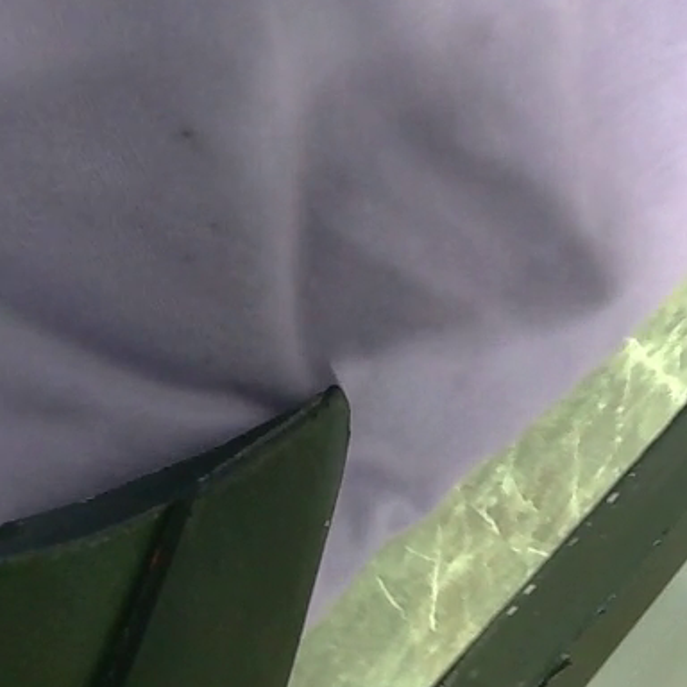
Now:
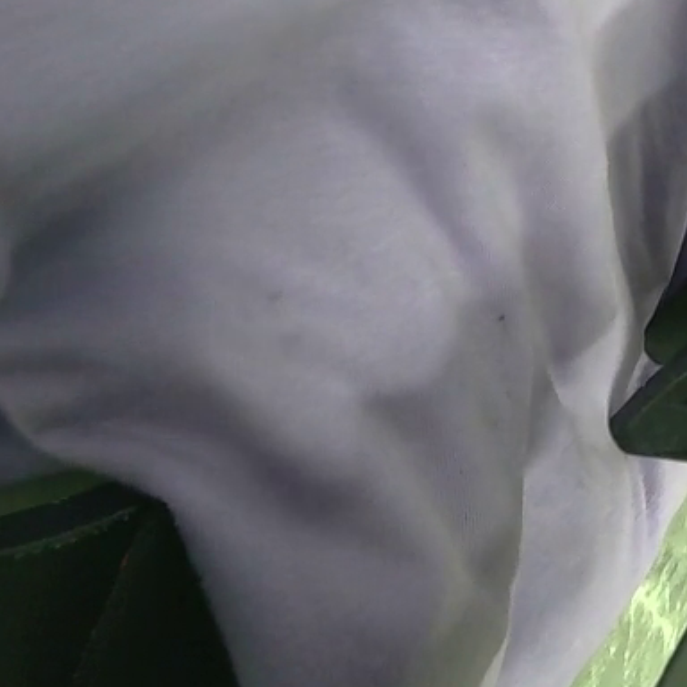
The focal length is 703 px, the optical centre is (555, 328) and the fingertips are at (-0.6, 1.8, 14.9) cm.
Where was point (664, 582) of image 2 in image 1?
[674, 341]
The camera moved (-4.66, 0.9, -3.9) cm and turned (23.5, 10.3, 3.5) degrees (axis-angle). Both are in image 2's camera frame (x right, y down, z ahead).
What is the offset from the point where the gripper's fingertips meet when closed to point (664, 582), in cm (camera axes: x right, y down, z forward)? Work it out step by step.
Match in image 1: (674, 341)
Lens distortion: small
Without the rotation = (674, 341) rotated by (-23.5, -10.3, -3.5) degrees = (560, 643)
Parallax in x = 560 - 664 = -104 px
Pixels from centre = 560 - 555 = 5 px
Depth = (focal length × move right - pixels from centre × move ahead) / parallax = (703 × (-4.66) - 5 × (-3.9)) / (-104) = (-3275.98 - (-19.5)) / (-104) = -3256.48 / (-104) = 31.3 cm
Right of the camera = (x - centre x) × depth / focal length = (664 - 555) × 31.3 / 703 = 4.9 cm
Down from the camera = (y - centre y) × depth / focal length = (582 - 328) × 31.3 / 703 = 11.3 cm
Offset = (right, down, depth) - fingertips = (4.9, 11.3, 31.3) - (-0.6, 1.8, 14.9) = (5.5, 9.5, 16.4) cm
Between the fingers? no
